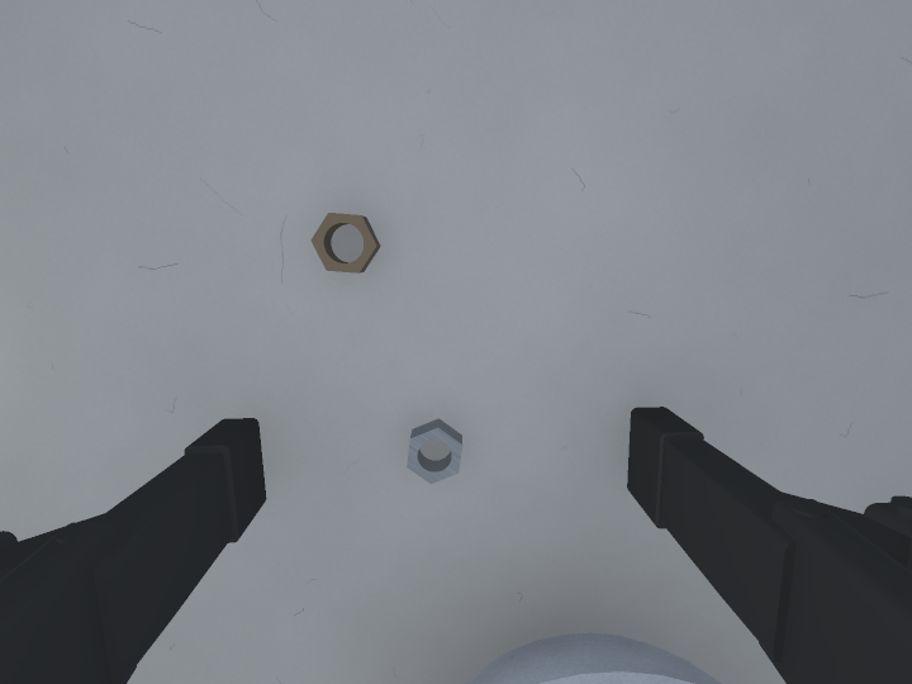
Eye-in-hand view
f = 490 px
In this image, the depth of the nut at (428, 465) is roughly 12.4 cm.
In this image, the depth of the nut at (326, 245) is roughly 11.3 cm.
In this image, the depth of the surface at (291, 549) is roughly 13.2 cm.
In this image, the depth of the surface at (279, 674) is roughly 13.9 cm.
